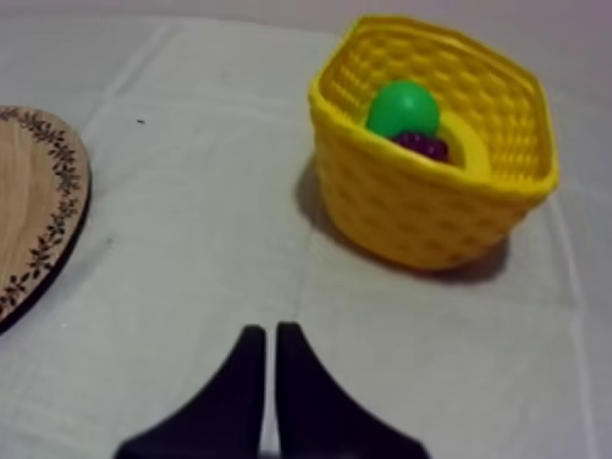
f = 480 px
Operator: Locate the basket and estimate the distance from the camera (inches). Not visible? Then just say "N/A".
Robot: [429, 208], 11.1 inches
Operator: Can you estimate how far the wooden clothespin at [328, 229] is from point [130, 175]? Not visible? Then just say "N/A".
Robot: N/A
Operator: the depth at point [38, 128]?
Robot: 15.3 inches
